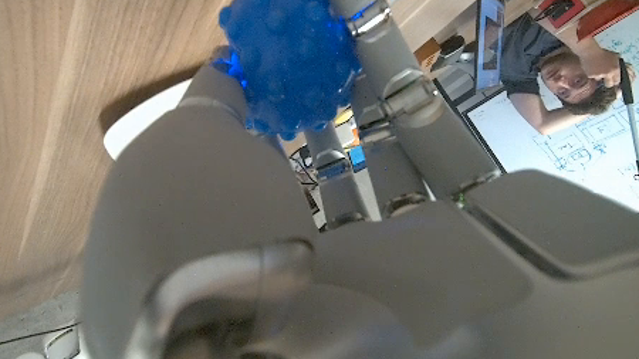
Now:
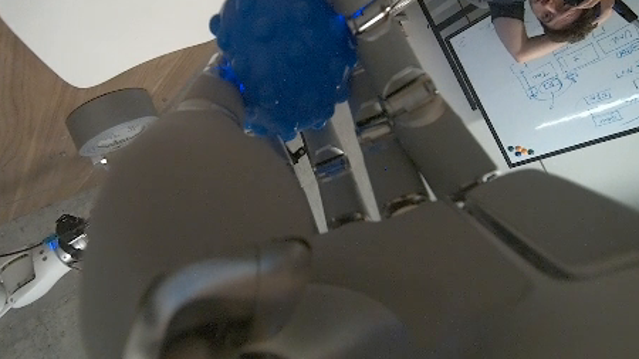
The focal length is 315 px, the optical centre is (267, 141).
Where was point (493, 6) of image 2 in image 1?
[506, 82]
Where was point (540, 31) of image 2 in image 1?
[558, 105]
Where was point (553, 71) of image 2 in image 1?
[579, 142]
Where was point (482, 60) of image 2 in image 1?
[503, 132]
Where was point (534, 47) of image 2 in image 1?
[555, 119]
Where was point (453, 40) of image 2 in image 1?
[471, 114]
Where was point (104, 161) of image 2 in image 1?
hidden
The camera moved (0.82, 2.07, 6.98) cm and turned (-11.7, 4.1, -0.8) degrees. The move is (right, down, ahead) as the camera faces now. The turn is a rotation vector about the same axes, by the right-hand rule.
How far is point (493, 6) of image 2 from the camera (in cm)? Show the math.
Same point in image 1: (506, 82)
Lens distortion: small, but non-square pixels can throw off triangulation
Depth ≈ 151.8 cm
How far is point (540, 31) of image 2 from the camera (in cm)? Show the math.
Same point in image 1: (558, 105)
Lens distortion: small, but non-square pixels can throw off triangulation
Depth ≈ 142.3 cm
